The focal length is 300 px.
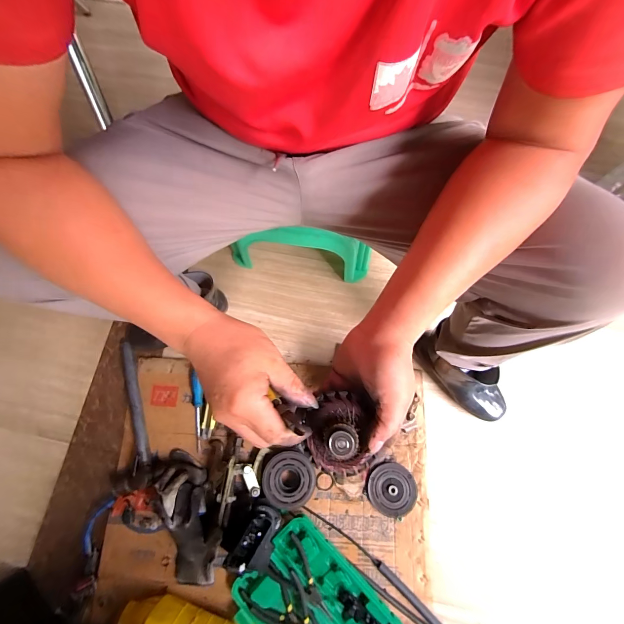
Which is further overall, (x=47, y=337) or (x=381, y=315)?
(x=47, y=337)

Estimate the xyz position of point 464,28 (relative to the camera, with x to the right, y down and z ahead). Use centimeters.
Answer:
(9.2, -17.1, 18.0)

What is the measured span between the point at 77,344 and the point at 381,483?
81.1 cm

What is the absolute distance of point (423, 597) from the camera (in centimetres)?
62.1

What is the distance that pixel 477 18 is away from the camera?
6.74 inches

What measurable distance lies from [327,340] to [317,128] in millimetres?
545

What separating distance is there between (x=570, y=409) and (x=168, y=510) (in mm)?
1566

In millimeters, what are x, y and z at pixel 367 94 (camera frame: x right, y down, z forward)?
(40, -158, 217)

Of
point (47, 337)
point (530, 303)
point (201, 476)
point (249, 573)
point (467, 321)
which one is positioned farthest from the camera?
point (47, 337)

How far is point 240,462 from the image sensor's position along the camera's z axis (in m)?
0.663

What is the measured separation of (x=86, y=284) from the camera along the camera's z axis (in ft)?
0.793

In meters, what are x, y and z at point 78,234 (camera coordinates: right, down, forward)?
(-0.183, -0.061, 0.235)

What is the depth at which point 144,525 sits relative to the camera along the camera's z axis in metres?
0.649

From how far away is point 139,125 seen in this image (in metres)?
0.380

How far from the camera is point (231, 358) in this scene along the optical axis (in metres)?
0.243

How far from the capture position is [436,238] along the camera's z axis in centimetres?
28.3

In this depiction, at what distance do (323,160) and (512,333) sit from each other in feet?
1.032

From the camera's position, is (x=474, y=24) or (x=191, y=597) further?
(x=191, y=597)

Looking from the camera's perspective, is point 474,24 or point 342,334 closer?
point 474,24

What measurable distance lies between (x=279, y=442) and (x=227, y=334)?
0.099 m

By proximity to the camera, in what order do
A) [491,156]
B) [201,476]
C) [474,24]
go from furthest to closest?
[201,476], [491,156], [474,24]

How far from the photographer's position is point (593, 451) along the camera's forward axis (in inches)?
47.66

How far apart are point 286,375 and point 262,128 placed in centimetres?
23.9
